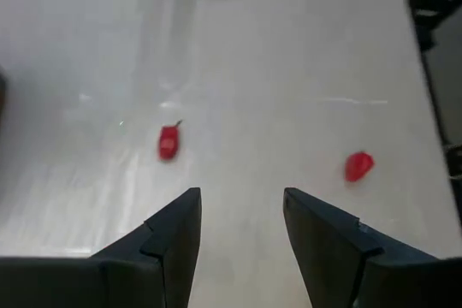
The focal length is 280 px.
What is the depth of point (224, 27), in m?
0.391
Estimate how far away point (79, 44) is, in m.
0.351
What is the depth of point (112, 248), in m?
0.065
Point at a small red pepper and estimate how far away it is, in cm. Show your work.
Location: (168, 140)
Endpoints: (167, 159), (170, 125)
Size in pixels = sqrt((170 - 167)^2 + (159 - 125)^2) = 34 px
True size ≈ 3.8 cm
Depth = focal length * true size / size in pixels = 280 * 3.8 / 34 = 31.3 cm
